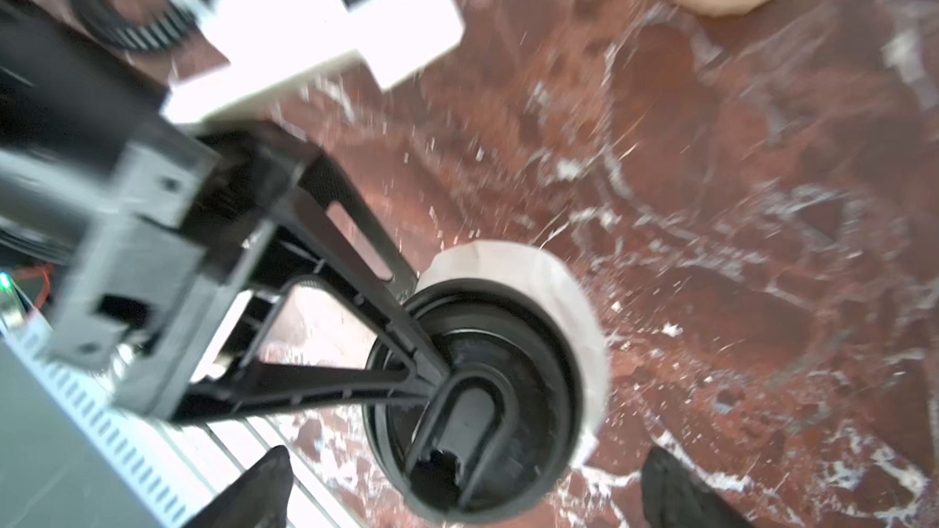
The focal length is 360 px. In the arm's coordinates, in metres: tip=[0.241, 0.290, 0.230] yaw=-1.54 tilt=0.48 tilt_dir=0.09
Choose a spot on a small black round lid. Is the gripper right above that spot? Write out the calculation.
Small black round lid: at (473, 452)
Spot straight below the gripper: (468, 409)
Gap right in the picture ≈ 0.002 m
Gap up in the picture ≈ -0.014 m
Picture right, in the arm's axes = (cos(yaw), sin(yaw)) = (cos(-1.54), sin(-1.54)) = (0.031, -1.000)
Picture up, in the arm's axes = (-sin(yaw), cos(yaw)) = (1.000, 0.031)
Move = gap right · picture right + gap up · picture up = 0.002 · (0.031, -1.000) + (-0.014) · (1.000, 0.031) = (-0.014, -0.002) m
Goal = tip + move = (0.241, 0.290) + (-0.014, -0.002) = (0.227, 0.288) m
Length of the move = √((-0.014)² + (-0.002)²) = 0.014 m
Lined up (within 0.02 m)? 0.014 < 0.02, so yes
